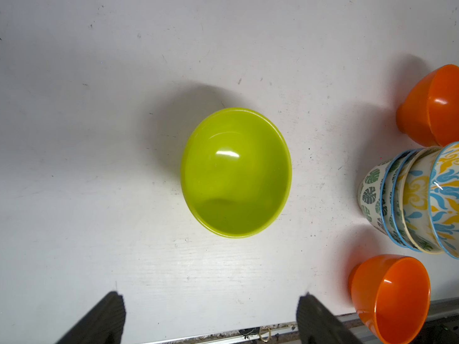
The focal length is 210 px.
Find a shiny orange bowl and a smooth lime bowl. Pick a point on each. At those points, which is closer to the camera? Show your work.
Shiny orange bowl: pixel (390, 288), depth ≈ 31.1 cm
Smooth lime bowl: pixel (236, 163), depth ≈ 23.7 cm
Comparison: 23.7 < 31.1
Answer: smooth lime bowl
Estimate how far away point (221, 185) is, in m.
0.237
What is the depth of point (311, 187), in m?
0.290
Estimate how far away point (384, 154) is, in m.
0.333
